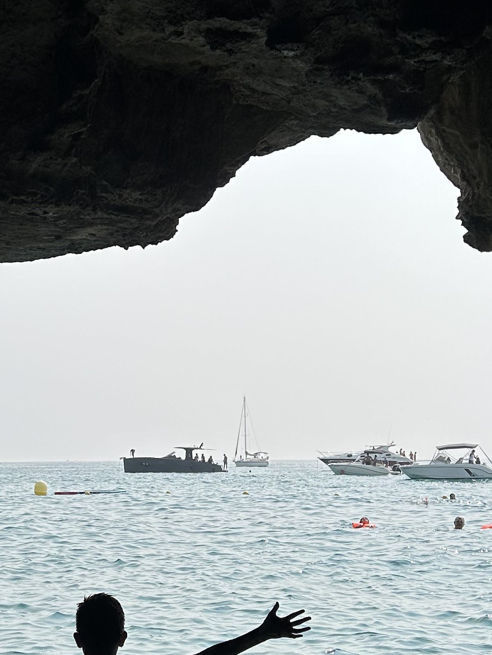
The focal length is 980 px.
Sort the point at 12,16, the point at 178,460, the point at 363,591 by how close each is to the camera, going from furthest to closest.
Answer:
1. the point at 178,460
2. the point at 363,591
3. the point at 12,16

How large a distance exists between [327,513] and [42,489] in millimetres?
21504

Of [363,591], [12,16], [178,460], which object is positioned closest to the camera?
[12,16]

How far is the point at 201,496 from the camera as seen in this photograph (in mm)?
45441

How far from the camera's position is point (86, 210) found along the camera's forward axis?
19.0 ft

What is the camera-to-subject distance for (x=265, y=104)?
6.15 meters

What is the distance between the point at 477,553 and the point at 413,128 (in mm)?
16839

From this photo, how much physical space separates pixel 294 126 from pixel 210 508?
102 feet

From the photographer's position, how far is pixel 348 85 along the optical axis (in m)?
5.64

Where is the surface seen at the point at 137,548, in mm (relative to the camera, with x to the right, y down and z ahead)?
(-2450, 5024, 21742)

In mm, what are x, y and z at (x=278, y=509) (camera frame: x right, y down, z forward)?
(1175, 6764, 36140)

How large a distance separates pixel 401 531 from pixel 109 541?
8398 mm

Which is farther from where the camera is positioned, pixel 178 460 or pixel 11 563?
pixel 178 460

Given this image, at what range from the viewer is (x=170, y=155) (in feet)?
19.9

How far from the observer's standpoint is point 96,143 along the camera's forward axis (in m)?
5.58

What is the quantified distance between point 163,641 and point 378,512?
80.1 feet

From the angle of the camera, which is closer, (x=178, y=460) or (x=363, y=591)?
(x=363, y=591)

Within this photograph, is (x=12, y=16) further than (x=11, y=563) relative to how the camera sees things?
No

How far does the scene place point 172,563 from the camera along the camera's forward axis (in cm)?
1912

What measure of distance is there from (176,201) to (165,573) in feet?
41.3

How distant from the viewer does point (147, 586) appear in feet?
52.8

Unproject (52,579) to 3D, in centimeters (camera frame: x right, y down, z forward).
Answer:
(-329, 432, 1619)

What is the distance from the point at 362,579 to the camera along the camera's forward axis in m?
17.4
